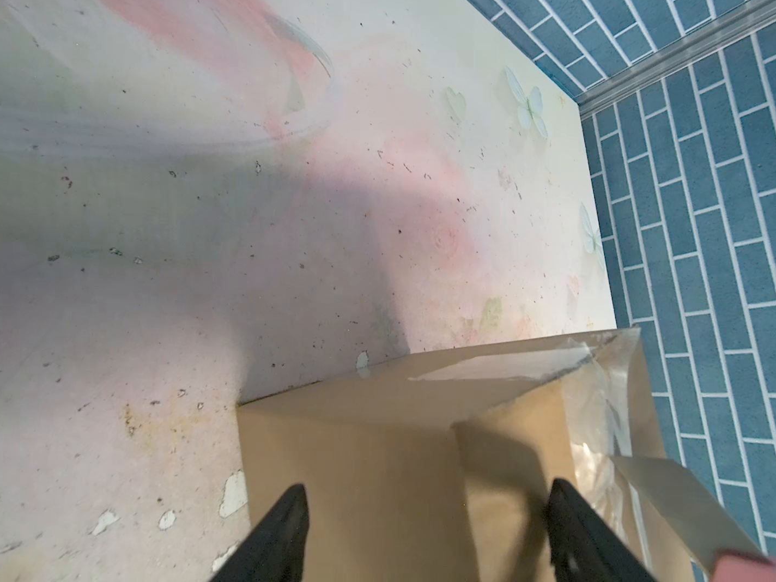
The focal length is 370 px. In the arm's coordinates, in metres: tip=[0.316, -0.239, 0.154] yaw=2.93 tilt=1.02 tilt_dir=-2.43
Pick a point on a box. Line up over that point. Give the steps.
Box: pixel (429, 447)
Going straight down, the gripper lands at: (421, 498)
Offset right in the picture ≈ -0.004 m
Offset up in the picture ≈ 0.013 m
Picture right, in the arm's axes = (cos(yaw), sin(yaw)) = (cos(2.93), sin(2.93)) = (-0.978, 0.210)
Picture up, in the arm's axes = (-sin(yaw), cos(yaw)) = (-0.210, -0.978)
Move = offset right × picture right + offset up × picture up = -0.004 × (-0.978, 0.210) + 0.013 × (-0.210, -0.978) = (0.001, -0.014) m
Goal = tip + move = (0.316, -0.239) + (0.001, -0.014) = (0.317, -0.253) m
Length of the move = √(0.001² + (-0.014)²) = 0.014 m
Lined up before moving (within 0.02 m)? 0.014 < 0.02, so yes
